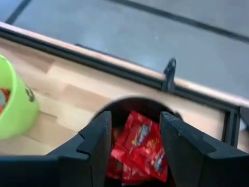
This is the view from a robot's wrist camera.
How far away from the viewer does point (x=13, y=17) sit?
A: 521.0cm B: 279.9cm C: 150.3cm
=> C
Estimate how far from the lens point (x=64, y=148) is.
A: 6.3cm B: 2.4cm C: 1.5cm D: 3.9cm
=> A
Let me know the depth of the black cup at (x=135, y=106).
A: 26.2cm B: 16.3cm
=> A
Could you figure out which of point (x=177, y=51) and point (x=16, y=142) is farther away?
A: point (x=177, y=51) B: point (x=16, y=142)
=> A
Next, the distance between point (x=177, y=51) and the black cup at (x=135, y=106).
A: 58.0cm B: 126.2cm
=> B
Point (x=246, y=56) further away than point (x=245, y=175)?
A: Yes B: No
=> A
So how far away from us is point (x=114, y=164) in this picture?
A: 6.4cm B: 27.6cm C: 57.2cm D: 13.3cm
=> B
